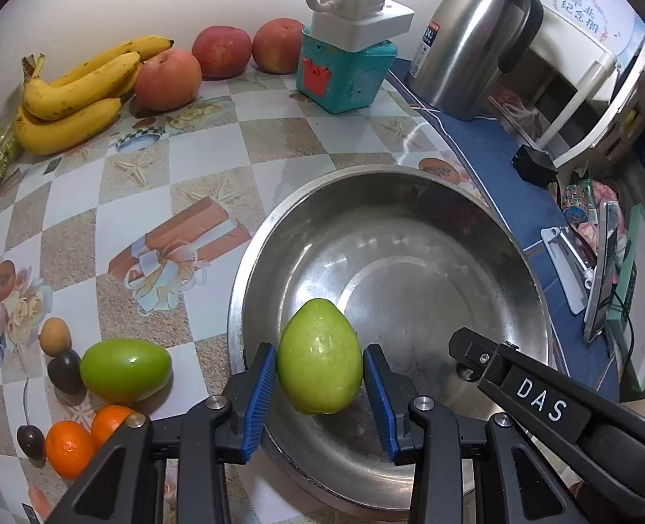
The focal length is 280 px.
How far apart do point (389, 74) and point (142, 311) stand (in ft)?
1.427

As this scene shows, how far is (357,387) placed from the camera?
0.107 meters

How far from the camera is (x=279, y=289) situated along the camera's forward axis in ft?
0.532

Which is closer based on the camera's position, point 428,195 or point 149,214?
point 149,214

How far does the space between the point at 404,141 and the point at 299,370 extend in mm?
257

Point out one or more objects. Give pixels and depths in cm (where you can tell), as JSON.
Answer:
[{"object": "cherry", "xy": [31, 441]}, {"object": "small brown fruit", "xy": [54, 336]}, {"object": "steel bowl", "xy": [514, 249], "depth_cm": 19.2}, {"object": "dark plum", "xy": [64, 369]}, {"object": "steel thermos", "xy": [469, 42]}, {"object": "pale green guava", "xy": [319, 356], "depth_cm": 10.3}]

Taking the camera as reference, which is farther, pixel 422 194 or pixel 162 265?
pixel 422 194

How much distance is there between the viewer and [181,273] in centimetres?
16.4

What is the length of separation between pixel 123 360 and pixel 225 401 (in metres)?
0.082

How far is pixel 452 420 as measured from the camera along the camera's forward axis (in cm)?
6.2

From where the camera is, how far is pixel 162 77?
0.617ft

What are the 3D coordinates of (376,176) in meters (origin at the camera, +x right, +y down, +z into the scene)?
(0.038, -0.062, 0.189)

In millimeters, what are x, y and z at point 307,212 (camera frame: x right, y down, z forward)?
(-9, -31, 172)

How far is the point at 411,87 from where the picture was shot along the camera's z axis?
13.33 inches

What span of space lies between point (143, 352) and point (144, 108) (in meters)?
0.271

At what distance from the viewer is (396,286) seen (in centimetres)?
19.1

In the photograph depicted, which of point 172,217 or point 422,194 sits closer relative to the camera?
point 172,217

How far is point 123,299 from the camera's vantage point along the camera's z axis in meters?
0.147
